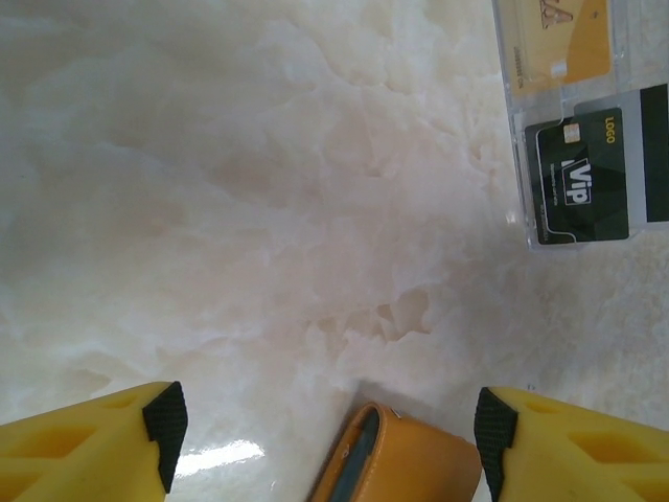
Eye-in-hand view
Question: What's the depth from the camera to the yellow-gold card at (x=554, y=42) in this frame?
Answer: Approximately 246 mm

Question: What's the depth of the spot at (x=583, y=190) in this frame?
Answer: Approximately 270 mm

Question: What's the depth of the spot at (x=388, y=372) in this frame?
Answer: Approximately 215 mm

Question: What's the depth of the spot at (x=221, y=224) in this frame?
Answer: Approximately 155 mm

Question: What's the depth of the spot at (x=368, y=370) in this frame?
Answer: Approximately 206 mm

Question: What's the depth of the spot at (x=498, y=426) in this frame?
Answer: Approximately 83 mm

